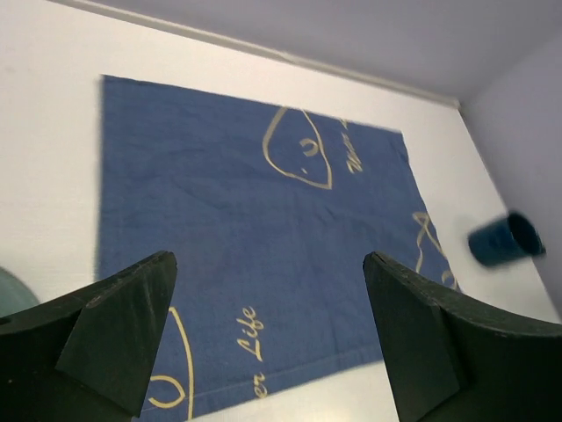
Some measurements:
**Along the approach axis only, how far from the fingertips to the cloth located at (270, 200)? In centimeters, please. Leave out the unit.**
23.9

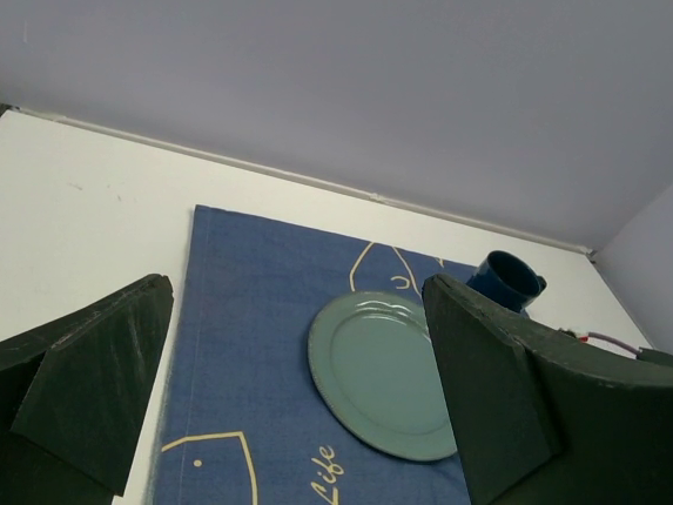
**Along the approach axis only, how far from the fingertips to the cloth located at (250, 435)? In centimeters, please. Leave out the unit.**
3.9

